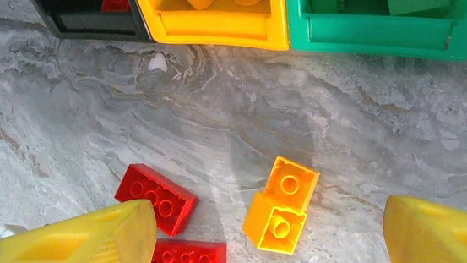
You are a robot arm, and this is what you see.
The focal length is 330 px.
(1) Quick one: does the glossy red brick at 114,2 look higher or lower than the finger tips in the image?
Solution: higher
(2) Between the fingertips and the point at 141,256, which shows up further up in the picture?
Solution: the fingertips
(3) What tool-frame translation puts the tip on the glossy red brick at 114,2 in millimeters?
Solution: left 147, then up 13, then forward 253
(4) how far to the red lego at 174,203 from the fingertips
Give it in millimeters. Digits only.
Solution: 194
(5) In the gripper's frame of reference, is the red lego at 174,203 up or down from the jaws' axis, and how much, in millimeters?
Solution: down 123
